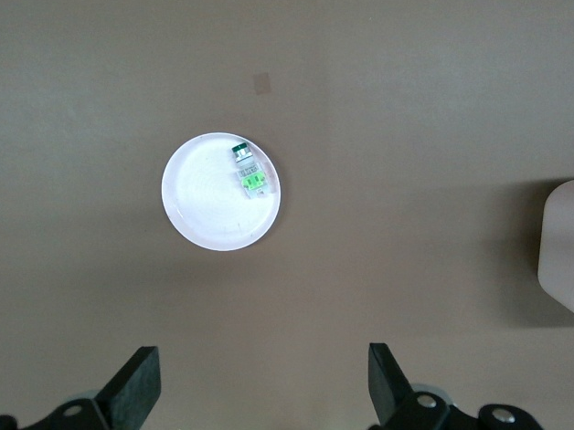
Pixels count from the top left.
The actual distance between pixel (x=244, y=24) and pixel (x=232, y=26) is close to 1.8 centimeters.
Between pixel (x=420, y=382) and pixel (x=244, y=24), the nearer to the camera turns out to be pixel (x=244, y=24).
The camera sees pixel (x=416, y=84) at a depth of 52.6 centimeters.
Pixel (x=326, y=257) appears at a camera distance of 58.1 centimeters.
